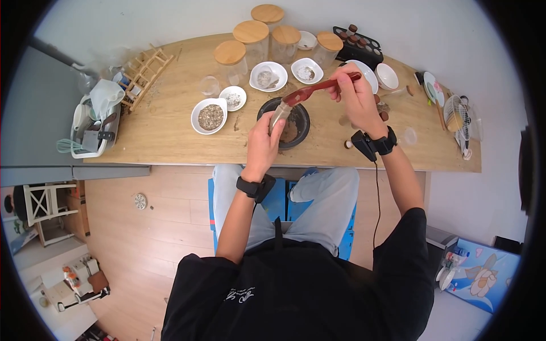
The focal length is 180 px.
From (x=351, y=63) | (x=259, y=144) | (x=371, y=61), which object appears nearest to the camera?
(x=351, y=63)

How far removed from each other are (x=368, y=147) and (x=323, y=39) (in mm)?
369

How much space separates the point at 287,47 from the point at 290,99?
26.9cm

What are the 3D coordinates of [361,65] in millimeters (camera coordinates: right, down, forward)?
(336, -367, 461)

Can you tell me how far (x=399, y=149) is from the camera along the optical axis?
25.3 cm

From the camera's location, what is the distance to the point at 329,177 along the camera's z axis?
0.66m

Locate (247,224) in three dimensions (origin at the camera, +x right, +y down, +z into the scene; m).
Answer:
(-0.041, 0.122, 0.377)

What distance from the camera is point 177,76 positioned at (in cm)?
52.7

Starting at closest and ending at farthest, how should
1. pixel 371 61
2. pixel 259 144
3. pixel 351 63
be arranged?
pixel 351 63 → pixel 259 144 → pixel 371 61

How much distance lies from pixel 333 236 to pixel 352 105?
46.9 centimetres

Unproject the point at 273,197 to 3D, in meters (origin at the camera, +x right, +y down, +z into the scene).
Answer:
(0.049, 0.171, 1.096)

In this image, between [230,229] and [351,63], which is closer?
[351,63]

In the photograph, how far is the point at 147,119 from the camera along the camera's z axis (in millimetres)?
524

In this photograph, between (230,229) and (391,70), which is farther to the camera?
(391,70)

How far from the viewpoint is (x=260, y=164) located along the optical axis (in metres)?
0.35

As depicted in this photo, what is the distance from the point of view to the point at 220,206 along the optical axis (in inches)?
22.59

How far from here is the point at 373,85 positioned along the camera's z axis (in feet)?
1.57

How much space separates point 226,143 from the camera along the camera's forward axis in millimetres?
520

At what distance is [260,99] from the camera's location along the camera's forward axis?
20.72 inches

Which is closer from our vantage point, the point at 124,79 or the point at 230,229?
the point at 230,229

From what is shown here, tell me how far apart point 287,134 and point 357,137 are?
215mm

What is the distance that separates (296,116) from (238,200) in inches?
10.98

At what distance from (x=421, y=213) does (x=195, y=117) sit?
2.159 feet
